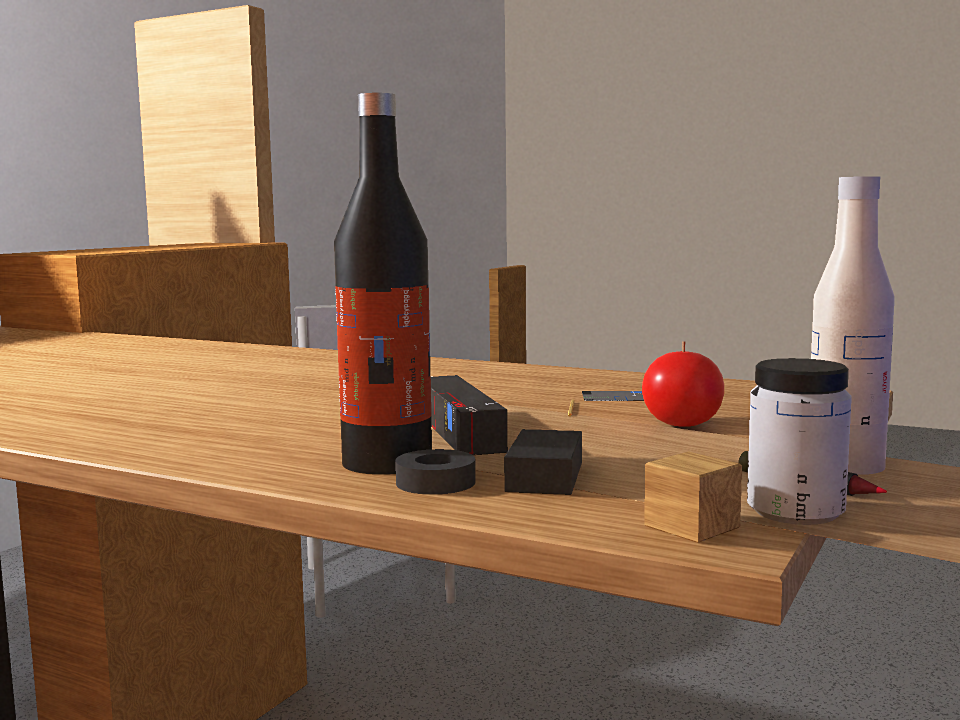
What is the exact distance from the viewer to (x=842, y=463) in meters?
0.63

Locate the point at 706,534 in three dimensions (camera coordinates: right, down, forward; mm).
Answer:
(144, 111, 611)

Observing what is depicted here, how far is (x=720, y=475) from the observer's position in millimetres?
614

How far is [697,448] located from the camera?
841 mm

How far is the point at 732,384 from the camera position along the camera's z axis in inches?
44.74

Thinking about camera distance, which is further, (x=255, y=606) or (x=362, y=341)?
(x=255, y=606)

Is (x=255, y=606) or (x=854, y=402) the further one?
(x=255, y=606)

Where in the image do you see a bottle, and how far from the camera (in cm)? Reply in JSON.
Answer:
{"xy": [382, 306], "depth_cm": 75.1}

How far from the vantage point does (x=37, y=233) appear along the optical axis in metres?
3.33

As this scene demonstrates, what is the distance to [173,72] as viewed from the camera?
221.1 cm

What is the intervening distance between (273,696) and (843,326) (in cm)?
185.9

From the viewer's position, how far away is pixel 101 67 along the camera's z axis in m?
3.49

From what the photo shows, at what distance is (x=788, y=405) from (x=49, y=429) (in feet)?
2.32

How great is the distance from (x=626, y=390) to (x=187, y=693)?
4.401ft

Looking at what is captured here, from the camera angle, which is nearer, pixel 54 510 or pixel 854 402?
pixel 854 402

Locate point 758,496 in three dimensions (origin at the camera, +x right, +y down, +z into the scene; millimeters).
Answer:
(189, 93, 650)

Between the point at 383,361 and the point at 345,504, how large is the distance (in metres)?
0.12

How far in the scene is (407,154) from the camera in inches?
201.05
